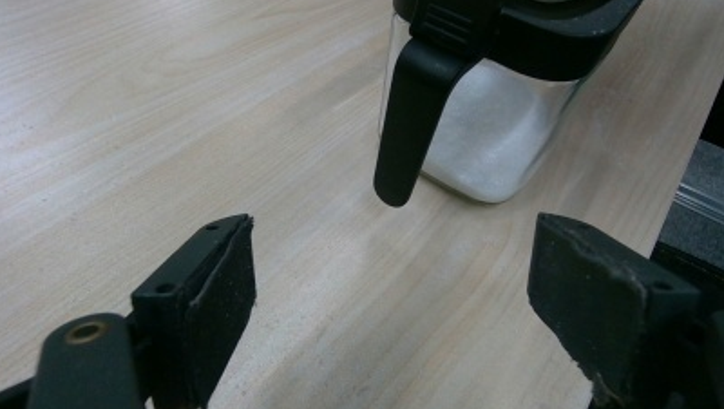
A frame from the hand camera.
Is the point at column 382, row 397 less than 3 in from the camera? No
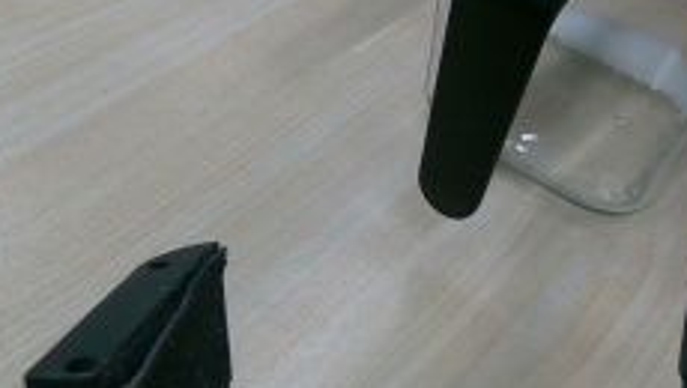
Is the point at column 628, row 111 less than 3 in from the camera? No
